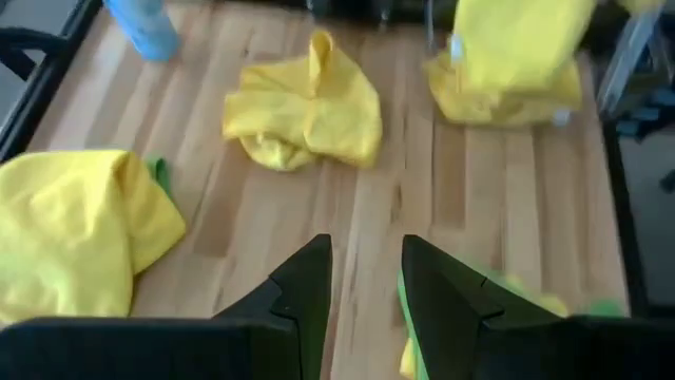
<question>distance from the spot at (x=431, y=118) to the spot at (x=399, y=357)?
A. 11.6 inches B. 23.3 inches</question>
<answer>A</answer>
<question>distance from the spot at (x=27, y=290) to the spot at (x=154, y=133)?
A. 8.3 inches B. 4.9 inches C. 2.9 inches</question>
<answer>A</answer>
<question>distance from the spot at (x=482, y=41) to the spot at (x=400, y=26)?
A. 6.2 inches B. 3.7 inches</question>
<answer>A</answer>
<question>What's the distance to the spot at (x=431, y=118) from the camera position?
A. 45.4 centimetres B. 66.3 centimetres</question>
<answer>A</answer>
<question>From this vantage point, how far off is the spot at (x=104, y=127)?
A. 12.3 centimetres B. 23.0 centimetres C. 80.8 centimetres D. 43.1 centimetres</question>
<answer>D</answer>
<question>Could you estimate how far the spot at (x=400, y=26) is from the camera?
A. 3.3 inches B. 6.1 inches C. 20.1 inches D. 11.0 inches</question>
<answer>C</answer>
